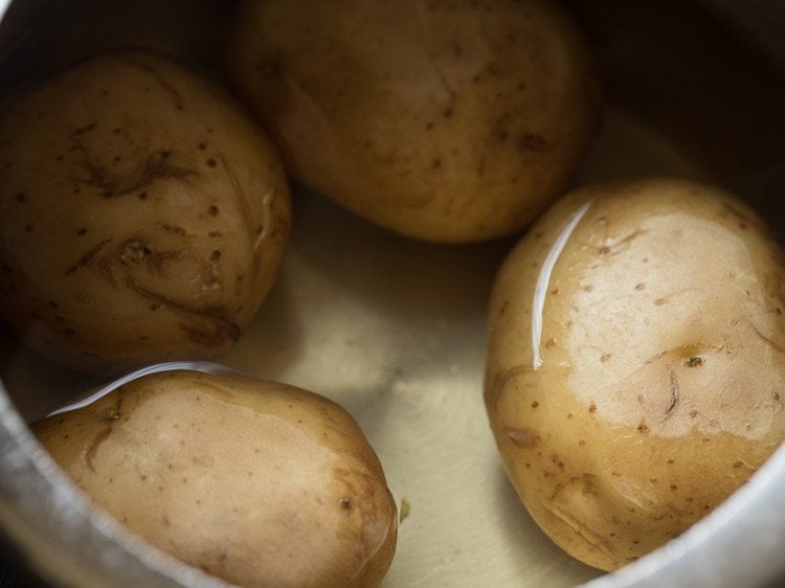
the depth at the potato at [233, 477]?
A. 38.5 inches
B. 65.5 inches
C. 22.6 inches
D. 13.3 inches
D
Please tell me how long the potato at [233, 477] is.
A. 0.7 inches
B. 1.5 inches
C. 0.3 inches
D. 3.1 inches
D
